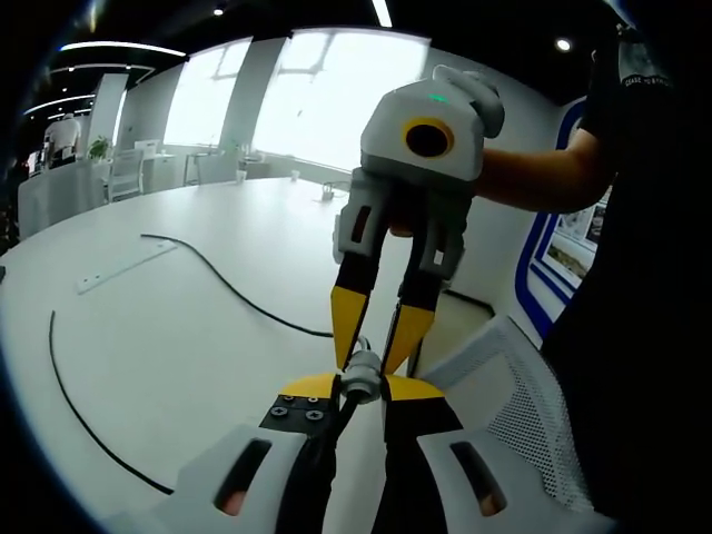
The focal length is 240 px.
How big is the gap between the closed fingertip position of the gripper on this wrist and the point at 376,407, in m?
0.20

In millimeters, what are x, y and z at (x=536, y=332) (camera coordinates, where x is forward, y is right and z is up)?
(1432, 1405, -498)

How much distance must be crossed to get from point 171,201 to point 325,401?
3.428 feet

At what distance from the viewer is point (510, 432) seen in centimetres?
16.5

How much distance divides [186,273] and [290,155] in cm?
257.9

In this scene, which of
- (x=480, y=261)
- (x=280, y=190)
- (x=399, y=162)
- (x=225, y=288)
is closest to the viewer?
(x=399, y=162)

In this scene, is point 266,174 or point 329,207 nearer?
point 329,207

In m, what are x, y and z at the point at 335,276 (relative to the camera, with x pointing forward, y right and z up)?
(0.557, -0.058, -0.017)

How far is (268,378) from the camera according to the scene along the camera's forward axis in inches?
10.35

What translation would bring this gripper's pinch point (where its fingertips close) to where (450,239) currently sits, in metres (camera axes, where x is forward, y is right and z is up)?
(0.031, 0.056, 0.078)

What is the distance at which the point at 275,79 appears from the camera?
2176 millimetres

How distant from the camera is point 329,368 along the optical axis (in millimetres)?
311

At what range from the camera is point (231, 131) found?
2558 mm

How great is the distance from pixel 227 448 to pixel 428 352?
1781 mm

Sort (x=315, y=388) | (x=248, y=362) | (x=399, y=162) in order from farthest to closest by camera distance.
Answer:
(x=248, y=362)
(x=399, y=162)
(x=315, y=388)

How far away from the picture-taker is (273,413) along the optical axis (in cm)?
7.0

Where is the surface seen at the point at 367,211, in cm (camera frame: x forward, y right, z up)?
(15.2, 0.5, 3.8)

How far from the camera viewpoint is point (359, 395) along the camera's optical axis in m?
0.11

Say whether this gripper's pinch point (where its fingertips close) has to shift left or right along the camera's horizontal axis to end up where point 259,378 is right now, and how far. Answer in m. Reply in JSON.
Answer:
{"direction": "left", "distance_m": 0.131}

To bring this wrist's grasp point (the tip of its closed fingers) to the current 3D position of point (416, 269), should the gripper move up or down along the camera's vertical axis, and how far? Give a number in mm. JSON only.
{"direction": "up", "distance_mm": 58}

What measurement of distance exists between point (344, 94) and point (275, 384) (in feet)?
9.12

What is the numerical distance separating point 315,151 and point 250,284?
8.032 ft

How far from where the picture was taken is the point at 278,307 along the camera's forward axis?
1.299ft

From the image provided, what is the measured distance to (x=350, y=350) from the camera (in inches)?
5.27

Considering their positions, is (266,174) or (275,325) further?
(266,174)

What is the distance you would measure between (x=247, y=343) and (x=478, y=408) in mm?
323

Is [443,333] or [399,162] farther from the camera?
[443,333]
